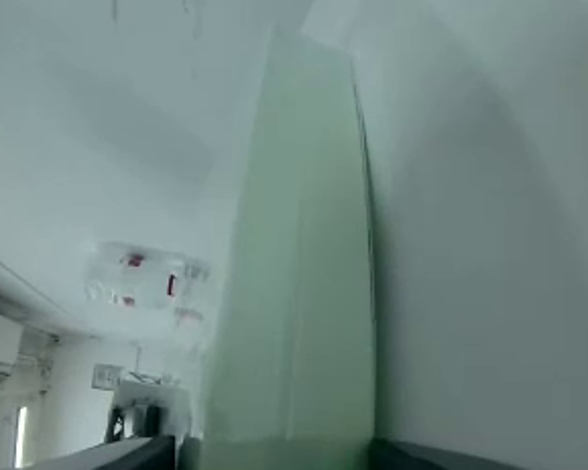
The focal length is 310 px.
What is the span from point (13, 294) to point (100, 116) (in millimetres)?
2528

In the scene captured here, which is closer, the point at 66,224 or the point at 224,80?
the point at 224,80

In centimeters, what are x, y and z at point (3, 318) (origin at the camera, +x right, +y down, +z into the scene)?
(-299.5, 75.5, 228.4)

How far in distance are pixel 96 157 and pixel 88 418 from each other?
4894mm

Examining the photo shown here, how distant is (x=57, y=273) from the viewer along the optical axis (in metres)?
1.602

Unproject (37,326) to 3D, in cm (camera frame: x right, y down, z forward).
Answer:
(-365.9, 119.7, 338.1)

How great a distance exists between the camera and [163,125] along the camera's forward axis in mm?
711

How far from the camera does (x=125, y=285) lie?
1.265 m

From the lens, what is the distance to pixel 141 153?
2.601 ft

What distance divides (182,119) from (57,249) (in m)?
1.168

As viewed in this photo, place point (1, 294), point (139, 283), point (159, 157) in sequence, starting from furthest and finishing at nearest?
point (1, 294) → point (139, 283) → point (159, 157)

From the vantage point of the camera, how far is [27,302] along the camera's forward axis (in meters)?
2.282

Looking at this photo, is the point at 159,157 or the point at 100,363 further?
the point at 100,363

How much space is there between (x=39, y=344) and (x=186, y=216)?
14.436 ft

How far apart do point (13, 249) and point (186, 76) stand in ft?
5.009

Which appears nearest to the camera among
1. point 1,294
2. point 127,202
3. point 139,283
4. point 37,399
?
point 127,202

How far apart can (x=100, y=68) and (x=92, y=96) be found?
3.56 inches

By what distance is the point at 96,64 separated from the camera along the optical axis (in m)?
0.537

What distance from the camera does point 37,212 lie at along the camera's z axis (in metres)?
1.015

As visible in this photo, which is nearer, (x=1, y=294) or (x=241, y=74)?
(x=241, y=74)

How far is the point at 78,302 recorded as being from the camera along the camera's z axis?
2204mm

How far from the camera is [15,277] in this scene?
1.657m

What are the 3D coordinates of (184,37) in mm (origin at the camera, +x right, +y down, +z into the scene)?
(-197, -378, 518)
